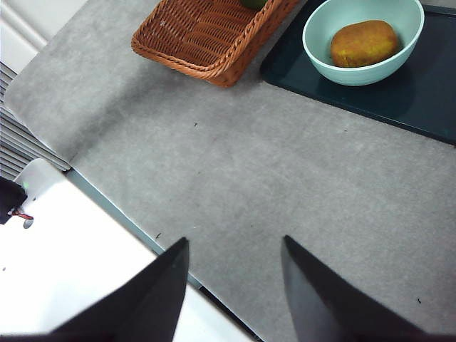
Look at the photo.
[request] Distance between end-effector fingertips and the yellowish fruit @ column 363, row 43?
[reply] 12.0 inches.
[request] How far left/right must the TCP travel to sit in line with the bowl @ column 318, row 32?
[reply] Right by 3.9 inches.
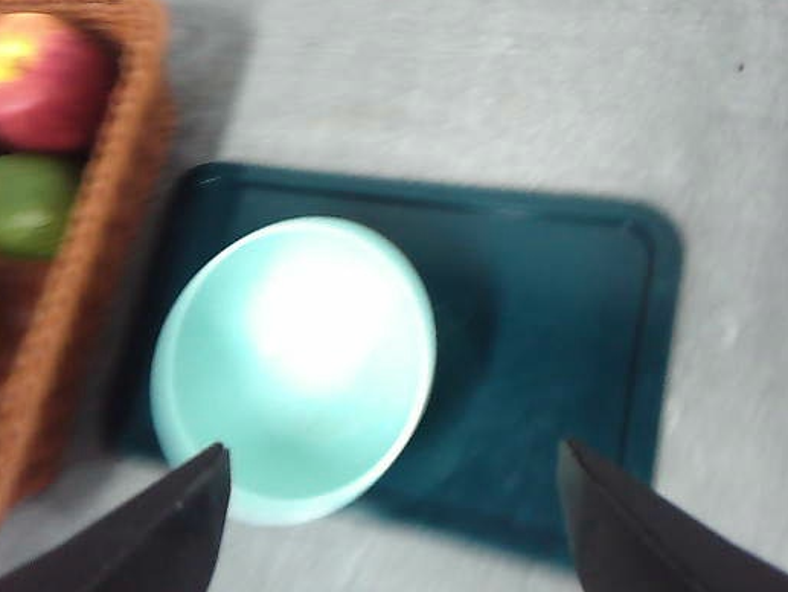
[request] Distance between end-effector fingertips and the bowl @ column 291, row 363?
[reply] 8.6 inches.
